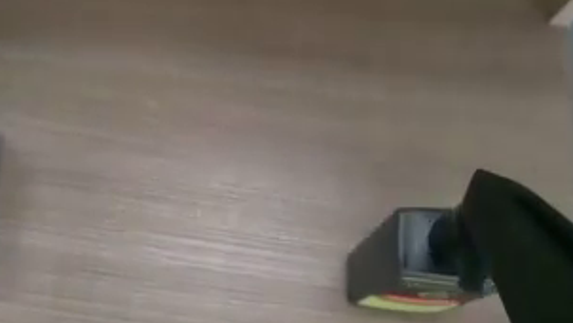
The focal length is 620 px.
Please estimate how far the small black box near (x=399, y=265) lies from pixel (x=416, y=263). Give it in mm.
8 mm.

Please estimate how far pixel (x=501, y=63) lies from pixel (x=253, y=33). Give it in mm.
179 mm.

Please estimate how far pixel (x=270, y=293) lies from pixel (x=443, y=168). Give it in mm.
148 mm.

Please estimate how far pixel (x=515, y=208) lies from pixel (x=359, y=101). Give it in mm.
348 mm.

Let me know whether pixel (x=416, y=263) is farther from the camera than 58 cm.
No.

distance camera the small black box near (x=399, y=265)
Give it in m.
0.317 m.

